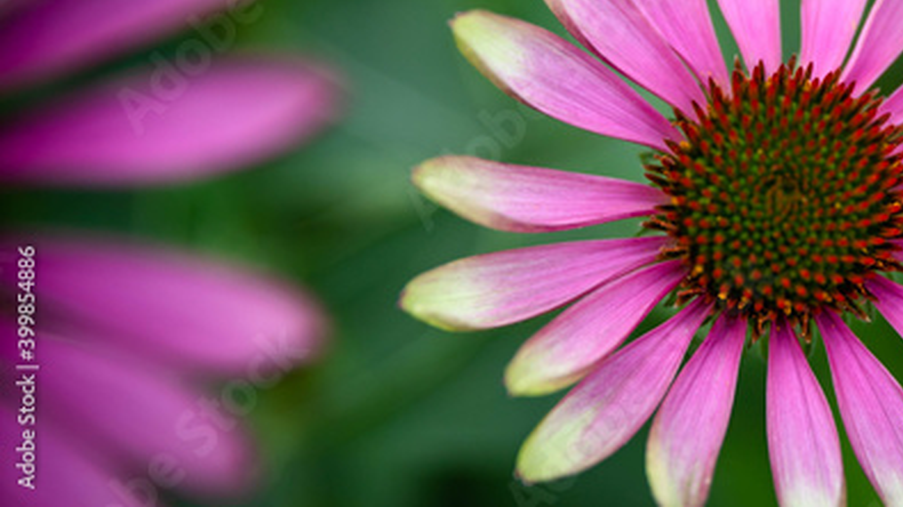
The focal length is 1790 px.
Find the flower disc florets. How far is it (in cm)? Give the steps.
Pixel: (785, 195)
Endpoints: (707, 300), (862, 94)
Span in the image = sqrt((862 - 707)^2 + (300 - 94)^2) = 258 px
Real span ≈ 3.0 cm
Distance = focal length * real span / span in the image = 1790 * 3.0 / 258 = 20.8 cm
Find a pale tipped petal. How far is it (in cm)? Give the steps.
Pixel: (520, 282)
Endpoints: (401, 307), (661, 245)
Span in the image = sqrt((661 - 401)^2 + (307 - 245)^2) = 267 px
Real span ≈ 2.8 cm
Distance = focal length * real span / span in the image = 1790 * 2.8 / 267 = 18.8 cm
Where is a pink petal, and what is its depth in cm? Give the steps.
Pixel: (174, 304)
Endpoints: (3, 254), (321, 345)
Span in the image = sqrt((321 - 3)^2 + (345 - 254)^2) = 331 px
Real span ≈ 3.2 cm
Distance = focal length * real span / span in the image = 1790 * 3.2 / 331 = 17.3 cm
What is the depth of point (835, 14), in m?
0.20
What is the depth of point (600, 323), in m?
0.19
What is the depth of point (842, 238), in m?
0.20
